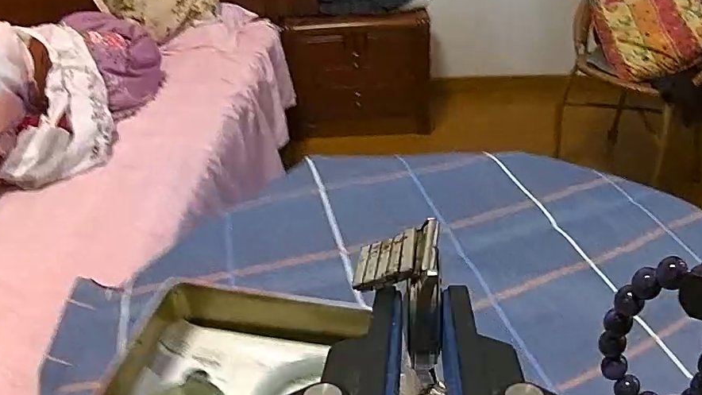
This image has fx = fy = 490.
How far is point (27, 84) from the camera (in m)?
0.789
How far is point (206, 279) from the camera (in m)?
0.354
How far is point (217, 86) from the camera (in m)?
1.164
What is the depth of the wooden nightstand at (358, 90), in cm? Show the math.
Physical size ~ 44.4 cm
Endpoints: (355, 16), (360, 134)
Size in pixels = sqrt((360 - 355)**2 + (134 - 16)**2) = 118 px
Depth = focal length * physical size / size in pixels = 490 * 44.4 / 118 = 184.4 cm
